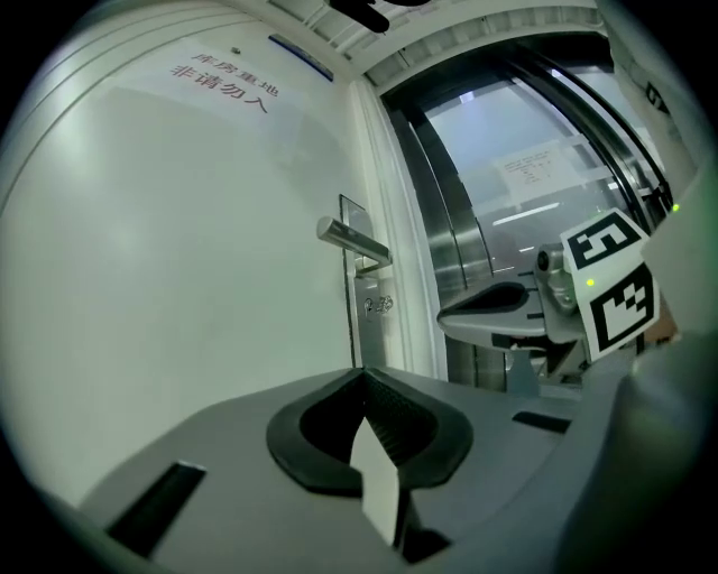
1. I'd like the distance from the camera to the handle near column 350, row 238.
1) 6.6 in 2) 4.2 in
1
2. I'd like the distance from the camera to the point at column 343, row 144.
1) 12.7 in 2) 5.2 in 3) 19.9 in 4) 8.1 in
1
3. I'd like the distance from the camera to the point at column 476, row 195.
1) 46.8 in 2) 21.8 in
2
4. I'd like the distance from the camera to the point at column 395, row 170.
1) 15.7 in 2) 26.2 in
1
